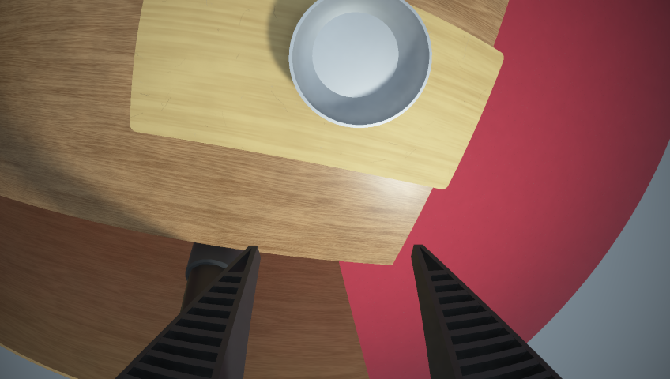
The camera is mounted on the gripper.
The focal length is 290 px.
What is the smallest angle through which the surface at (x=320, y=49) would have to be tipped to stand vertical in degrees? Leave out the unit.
90
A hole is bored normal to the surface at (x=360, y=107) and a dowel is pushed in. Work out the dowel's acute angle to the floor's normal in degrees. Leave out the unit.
41
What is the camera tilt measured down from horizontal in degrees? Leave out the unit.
57
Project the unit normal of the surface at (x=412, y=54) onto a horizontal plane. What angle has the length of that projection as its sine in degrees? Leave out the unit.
44
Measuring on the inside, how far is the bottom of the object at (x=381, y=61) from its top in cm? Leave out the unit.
3.3
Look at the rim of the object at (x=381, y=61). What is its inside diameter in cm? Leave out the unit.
14.0
